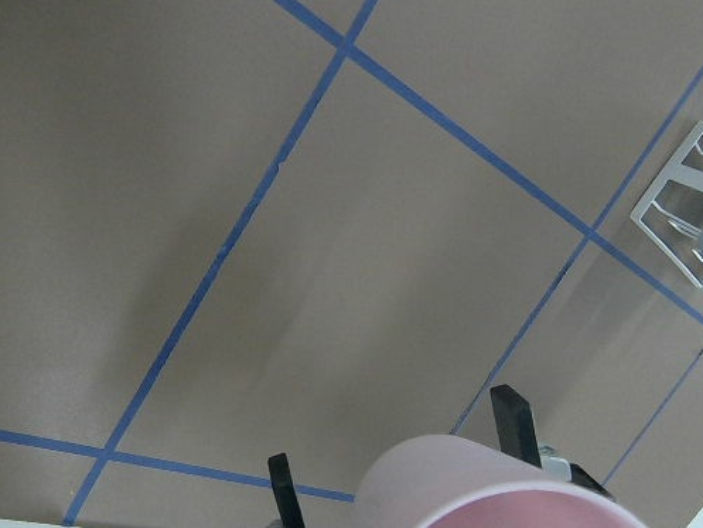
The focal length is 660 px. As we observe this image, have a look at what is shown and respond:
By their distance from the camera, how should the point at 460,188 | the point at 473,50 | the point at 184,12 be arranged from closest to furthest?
1. the point at 184,12
2. the point at 473,50
3. the point at 460,188

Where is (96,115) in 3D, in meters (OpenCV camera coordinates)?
(-0.172, -0.101, 0.439)

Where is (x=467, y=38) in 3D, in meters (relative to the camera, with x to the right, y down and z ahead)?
(0.097, -0.189, 0.565)

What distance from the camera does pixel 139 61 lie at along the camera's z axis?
439mm

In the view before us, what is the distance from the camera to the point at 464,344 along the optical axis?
73.4 centimetres

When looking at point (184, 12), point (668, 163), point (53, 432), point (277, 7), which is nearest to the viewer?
point (184, 12)

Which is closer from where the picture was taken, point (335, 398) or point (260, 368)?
point (260, 368)

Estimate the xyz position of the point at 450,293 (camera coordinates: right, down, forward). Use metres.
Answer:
(0.102, 0.031, 0.687)

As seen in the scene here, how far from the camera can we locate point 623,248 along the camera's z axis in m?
0.802

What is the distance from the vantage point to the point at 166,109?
462mm

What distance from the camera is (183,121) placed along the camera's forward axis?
1.545ft

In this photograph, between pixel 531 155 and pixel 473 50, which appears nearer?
pixel 473 50

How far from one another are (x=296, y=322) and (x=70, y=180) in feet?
0.782

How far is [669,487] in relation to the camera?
1177 mm

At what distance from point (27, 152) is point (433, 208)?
1.162ft

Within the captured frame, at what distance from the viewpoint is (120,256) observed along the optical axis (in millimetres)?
490

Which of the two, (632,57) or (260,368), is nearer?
(260,368)

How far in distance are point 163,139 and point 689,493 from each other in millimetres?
1190

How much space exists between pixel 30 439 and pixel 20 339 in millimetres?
95

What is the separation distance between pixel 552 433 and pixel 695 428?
1.220 ft

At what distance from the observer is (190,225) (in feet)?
1.666

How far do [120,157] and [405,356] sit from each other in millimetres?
364

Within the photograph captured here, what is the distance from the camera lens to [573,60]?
0.635 meters
